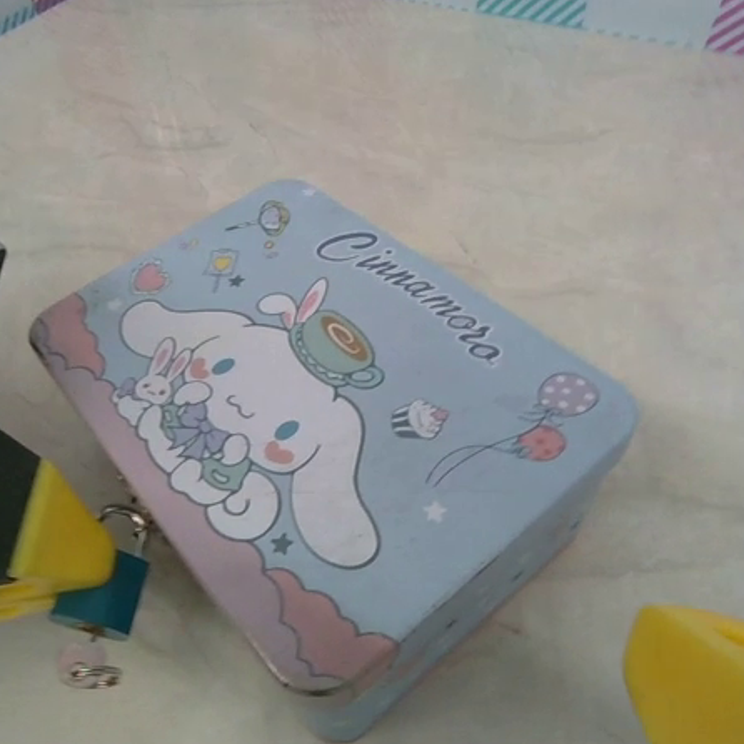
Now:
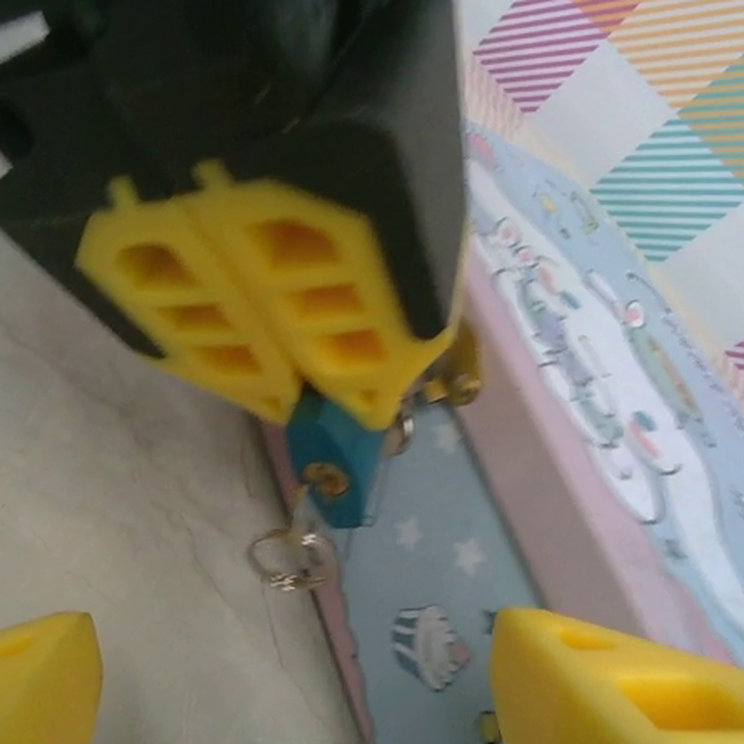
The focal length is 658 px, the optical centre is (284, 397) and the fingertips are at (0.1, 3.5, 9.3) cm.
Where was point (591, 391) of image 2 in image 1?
[225, 451]
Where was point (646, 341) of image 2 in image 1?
[319, 323]
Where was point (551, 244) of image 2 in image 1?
[216, 315]
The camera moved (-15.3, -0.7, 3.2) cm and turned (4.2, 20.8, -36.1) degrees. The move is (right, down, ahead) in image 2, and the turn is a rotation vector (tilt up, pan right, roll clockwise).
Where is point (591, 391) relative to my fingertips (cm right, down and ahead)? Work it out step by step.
Match in image 1: (225, 451)
Lens distortion: small
Without the rotation = (225, 451) rotated by (-4.2, -20.8, 36.1) degrees = (-60, 376)
Disparity in x = -60 - 591 = -651 px
Pixels from centre = -60 - 284 = -344 px
Depth = (focal length * move right - pixels from centre * move ahead) / disparity = (658 * (-15.3) - (-344) * 3.2) / (-651) = (-10067.4 - (-1100.8)) / (-651) = -8966.6 / (-651) = 13.8 cm
Right of the camera = (x - centre x) * depth / focal length = (591 - 284) * 13.8 / 658 = 6.4 cm
Down from the camera = (y - centre y) * depth / focal length = (391 - 397) * 13.8 / 658 = -0.1 cm
Offset = (right, down, depth) - fingertips = (6.4, -0.1, 13.8) - (0.1, 3.5, 9.3) = (6.3, -3.6, 4.5) cm
Between the fingers? no
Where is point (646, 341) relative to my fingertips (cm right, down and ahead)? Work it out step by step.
Match in image 1: (319, 323)
Lens distortion: small
Without the rotation = (319, 323) rotated by (-4.2, -20.8, 36.1) degrees = (114, 328)
Disparity in x = 114 - 646 = -532 px
Pixels from centre = 114 - 284 = -170 px
Depth = (focal length * move right - pixels from centre * move ahead) / disparity = (658 * (-15.3) - (-170) * 3.2) / (-532) = (-10067.4 - (-544)) / (-532) = -9523.4 / (-532) = 17.9 cm
Right of the camera = (x - centre x) * depth / focal length = (646 - 284) * 17.9 / 658 = 9.8 cm
Down from the camera = (y - centre y) * depth / focal length = (341 - 397) * 17.9 / 658 = -1.5 cm
Offset = (right, down, depth) - fingertips = (9.8, -1.5, 17.9) - (0.1, 3.5, 9.3) = (9.7, -5.0, 8.6) cm
Between the fingers? no
